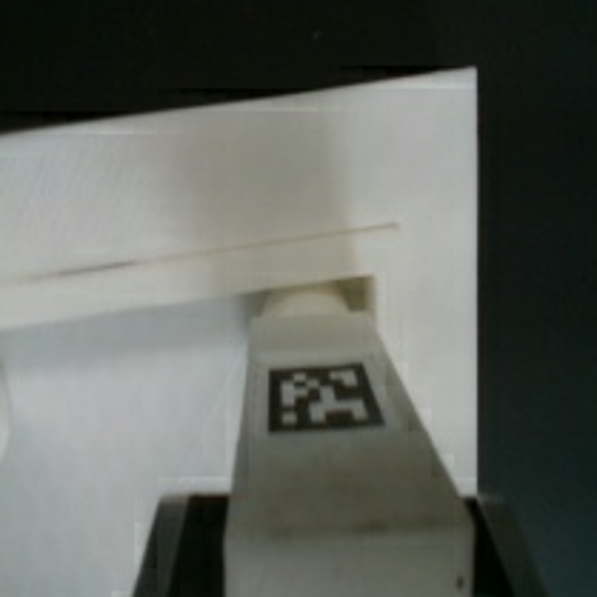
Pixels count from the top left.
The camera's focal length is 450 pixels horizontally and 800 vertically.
Is distance camera to the point at 81,415 smaller than 7 cm? True or false?
Answer:
false
Which is further into the scene, the point at 529,47 or the point at 32,281? Answer in a sentence.
Answer:
Between the point at 529,47 and the point at 32,281, the one lying at greater depth is the point at 529,47.
How far is the point at 52,227 to the point at 552,552? Answer in a sentence.
Answer:
The direct distance between the point at 52,227 and the point at 552,552 works out to 17.5 cm.
What's the camera's distance to the point at 52,227? Answer in a sentence.
Answer:
The point at 52,227 appears at a camera distance of 11.6 cm.
Can you see whether the point at 344,298 or the point at 552,552 is farther from the camera? Answer in a sentence.
Answer:
Given the point at 344,298 and the point at 552,552, the farther one from the lens is the point at 552,552.
How far away does the point at 158,212 sit from the point where this was shot? Answer in a sentence.
Answer:
The camera is separated from the point at 158,212 by 11.7 cm.
